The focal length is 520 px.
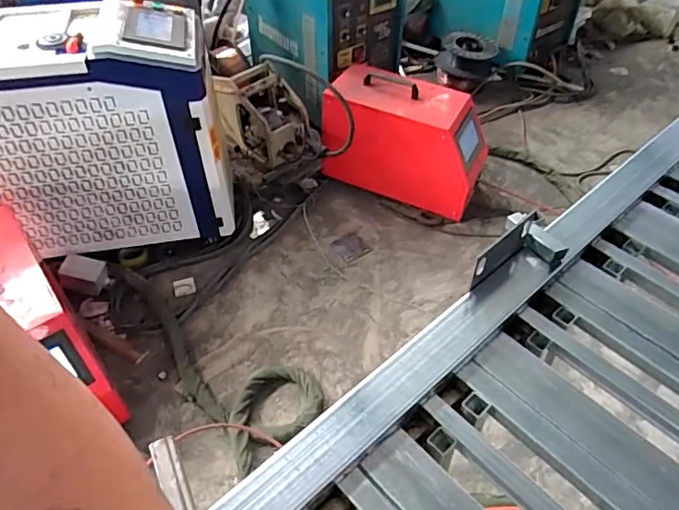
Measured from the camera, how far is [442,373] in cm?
51.5

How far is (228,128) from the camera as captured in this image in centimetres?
193.3

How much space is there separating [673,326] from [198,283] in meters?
1.36

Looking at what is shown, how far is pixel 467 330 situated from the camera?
0.55m

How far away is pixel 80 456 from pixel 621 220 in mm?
675

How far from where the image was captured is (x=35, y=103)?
127.2 cm

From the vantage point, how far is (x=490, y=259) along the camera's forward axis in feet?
1.96

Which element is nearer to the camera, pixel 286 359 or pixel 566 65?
pixel 286 359

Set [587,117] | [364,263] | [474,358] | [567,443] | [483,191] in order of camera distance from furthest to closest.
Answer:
[587,117]
[483,191]
[364,263]
[474,358]
[567,443]

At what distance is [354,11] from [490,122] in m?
0.81

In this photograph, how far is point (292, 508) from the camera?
1.394ft

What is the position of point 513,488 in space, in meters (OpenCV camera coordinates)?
(0.152, 0.203, 0.455)

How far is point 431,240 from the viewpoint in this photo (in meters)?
1.80

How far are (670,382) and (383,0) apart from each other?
1.77 meters

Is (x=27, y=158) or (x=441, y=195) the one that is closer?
(x=27, y=158)

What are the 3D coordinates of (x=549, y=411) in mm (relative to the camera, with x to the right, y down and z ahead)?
(202, 150, 502)

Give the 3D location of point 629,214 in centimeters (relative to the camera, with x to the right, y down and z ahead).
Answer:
(38.4, -5.3, 69.0)

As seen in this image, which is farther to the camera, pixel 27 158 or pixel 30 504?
pixel 27 158

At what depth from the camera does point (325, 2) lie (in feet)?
6.13

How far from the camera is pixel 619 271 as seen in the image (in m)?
0.64

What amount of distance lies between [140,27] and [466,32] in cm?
160.5

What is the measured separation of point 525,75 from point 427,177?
3.500ft

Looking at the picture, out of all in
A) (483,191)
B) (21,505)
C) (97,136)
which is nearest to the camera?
(21,505)
